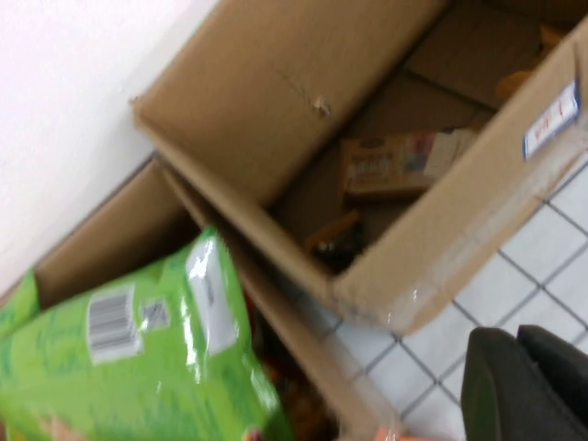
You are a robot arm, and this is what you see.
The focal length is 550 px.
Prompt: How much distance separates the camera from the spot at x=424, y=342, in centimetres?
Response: 41.9 cm

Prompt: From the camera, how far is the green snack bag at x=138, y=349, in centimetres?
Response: 29.1 cm

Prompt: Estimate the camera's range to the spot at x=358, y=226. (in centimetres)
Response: 46.4 cm

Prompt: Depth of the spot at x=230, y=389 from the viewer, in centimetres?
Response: 29.8 cm

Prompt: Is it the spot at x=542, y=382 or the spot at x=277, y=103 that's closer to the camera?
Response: The spot at x=542, y=382

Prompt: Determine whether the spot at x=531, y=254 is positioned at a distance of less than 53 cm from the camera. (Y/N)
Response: Y

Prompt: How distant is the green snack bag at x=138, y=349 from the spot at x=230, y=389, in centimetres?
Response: 5.3 cm

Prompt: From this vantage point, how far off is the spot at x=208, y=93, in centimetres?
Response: 37.9 cm

